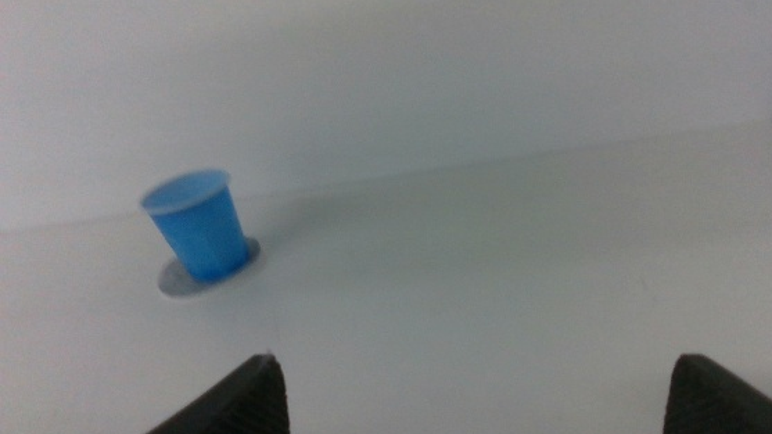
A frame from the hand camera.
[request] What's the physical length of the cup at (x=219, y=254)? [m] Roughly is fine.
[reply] 0.09 m
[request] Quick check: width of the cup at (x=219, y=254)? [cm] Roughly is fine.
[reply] 6 cm
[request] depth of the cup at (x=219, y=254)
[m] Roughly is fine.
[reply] 0.53 m
